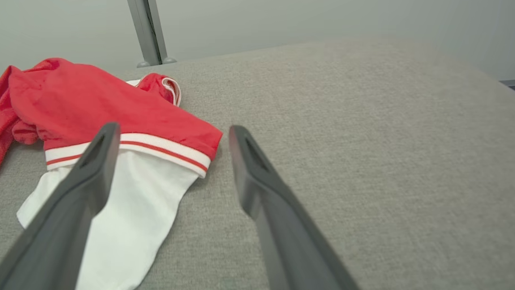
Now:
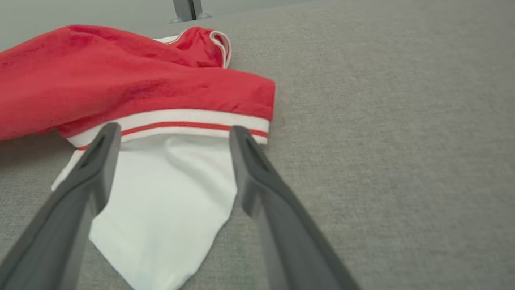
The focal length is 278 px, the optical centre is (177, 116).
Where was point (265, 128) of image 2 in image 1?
[204, 160]
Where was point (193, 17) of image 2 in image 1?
[159, 61]
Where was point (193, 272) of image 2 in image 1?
[137, 284]
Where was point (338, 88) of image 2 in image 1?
[267, 124]
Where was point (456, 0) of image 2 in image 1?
[368, 49]
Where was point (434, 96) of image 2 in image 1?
[341, 129]
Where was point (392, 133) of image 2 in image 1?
[306, 160]
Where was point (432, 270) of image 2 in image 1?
hidden
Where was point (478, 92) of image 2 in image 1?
[376, 124]
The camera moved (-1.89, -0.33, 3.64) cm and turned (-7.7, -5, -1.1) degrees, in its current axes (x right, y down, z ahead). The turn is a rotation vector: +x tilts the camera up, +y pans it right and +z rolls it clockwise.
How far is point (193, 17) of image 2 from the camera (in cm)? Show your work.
Match in image 1: (159, 61)
Lens distortion: small
Corrected for the turn = (159, 61) rotated by (7.7, 5, 1.1) degrees = (185, 21)
Shift in x = 185 - 193 = -8 px, too small to triangulate
Estimated depth ~ 70.0 cm
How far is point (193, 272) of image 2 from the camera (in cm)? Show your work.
Match in image 1: (137, 284)
Lens distortion: small
Corrected for the turn = (137, 284) rotated by (7.7, 5, 1.1) degrees = (161, 235)
Shift in y = 235 - 272 = -37 px
Pixels from centre = 235 - 116 = 119 px
Depth = (focal length * move down - pixels from centre * move ahead) / shift = (278 * (-0.33) - 119 * 3.64) / (-37) = (-91.74 - 433.16) / (-37) = -524.9 / (-37) = 14.2 cm
